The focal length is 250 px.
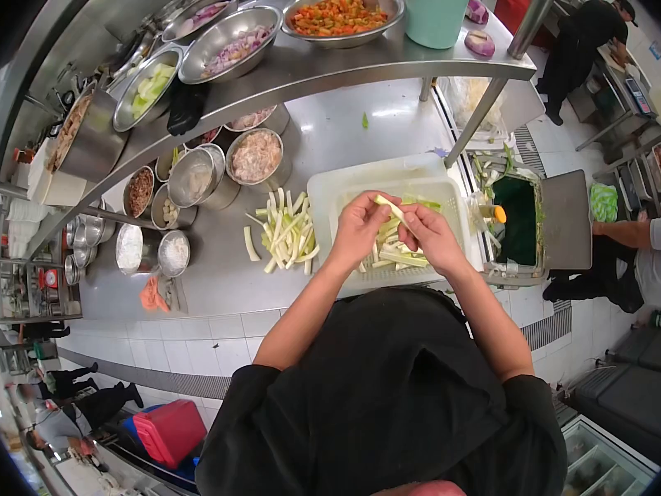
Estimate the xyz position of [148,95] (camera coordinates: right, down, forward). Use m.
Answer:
(-0.269, -0.222, 0.247)

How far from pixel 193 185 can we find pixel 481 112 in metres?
0.77

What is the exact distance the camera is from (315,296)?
411 millimetres

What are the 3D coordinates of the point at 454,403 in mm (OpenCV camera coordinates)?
(121, 154, 194)

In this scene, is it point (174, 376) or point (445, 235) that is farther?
point (174, 376)

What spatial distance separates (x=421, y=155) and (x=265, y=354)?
64.2 cm

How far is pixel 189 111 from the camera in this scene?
265 millimetres

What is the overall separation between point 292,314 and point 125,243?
83.7cm

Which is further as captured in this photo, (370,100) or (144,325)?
(144,325)

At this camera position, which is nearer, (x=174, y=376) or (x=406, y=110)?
(x=406, y=110)

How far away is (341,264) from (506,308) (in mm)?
1568

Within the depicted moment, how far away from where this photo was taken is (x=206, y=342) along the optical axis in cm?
177.8

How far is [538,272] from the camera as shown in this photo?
2.438ft

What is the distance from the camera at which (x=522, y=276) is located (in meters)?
0.75

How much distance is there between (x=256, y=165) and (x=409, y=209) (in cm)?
45.2

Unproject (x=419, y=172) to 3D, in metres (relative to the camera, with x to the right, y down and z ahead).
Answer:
(0.252, -0.215, 0.670)

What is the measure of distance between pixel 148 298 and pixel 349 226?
0.82m

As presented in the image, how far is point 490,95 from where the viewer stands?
0.33 m

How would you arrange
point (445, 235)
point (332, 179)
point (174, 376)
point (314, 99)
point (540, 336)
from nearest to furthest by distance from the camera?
point (445, 235), point (332, 179), point (314, 99), point (540, 336), point (174, 376)

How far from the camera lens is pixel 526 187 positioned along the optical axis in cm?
80.7

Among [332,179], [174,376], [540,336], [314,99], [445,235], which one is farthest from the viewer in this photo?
[174,376]

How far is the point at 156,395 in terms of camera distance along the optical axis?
1.88 metres

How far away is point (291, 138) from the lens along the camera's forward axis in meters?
0.77
